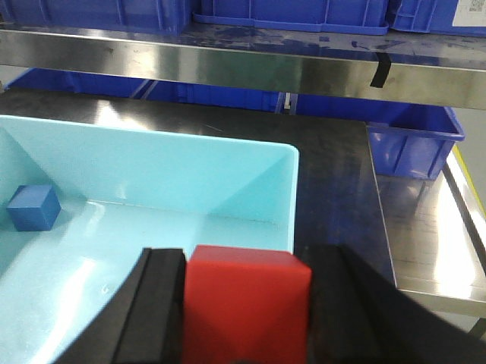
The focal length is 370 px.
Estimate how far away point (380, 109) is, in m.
1.284
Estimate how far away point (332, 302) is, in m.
0.080
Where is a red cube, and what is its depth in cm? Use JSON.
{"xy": [247, 307], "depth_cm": 9.5}
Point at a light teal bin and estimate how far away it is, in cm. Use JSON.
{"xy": [291, 199], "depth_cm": 31.0}
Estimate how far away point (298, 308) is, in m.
0.096
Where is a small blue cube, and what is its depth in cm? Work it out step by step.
Pixel: (33, 207)
Endpoints: (33, 185), (33, 230)
Span in pixels = 230 - 185 = 45 px
Real span ~ 4.8 cm
Depth = focal length * real span / span in pixels = 370 * 4.8 / 45 = 39.5 cm
